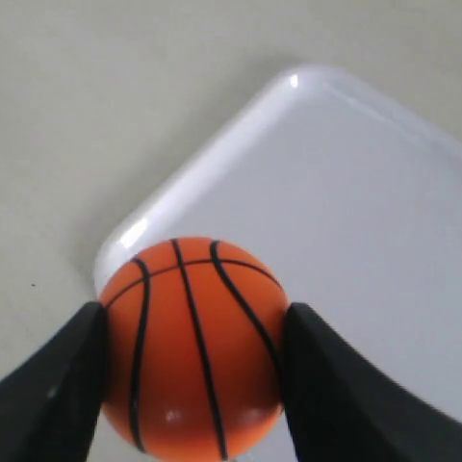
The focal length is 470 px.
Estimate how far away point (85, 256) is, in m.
0.26
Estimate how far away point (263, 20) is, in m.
0.31
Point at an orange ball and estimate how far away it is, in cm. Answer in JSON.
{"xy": [192, 347], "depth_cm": 10.4}
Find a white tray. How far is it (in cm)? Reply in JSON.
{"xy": [372, 213], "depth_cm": 25.1}
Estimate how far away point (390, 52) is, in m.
0.29
